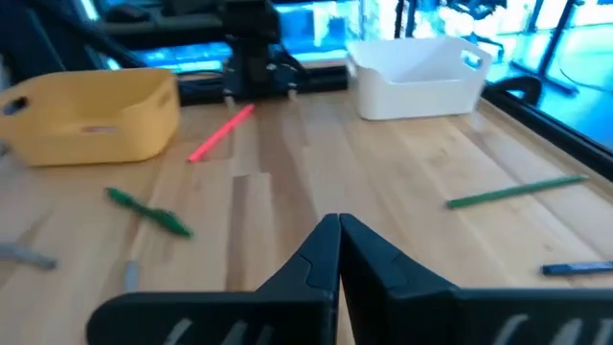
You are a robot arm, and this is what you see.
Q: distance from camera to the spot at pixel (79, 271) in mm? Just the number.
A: 264
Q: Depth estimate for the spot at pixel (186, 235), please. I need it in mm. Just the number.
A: 290
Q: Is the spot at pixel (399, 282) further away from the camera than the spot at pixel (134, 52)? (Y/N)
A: N.
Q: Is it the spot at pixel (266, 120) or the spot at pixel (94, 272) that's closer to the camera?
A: spot at pixel (94, 272)
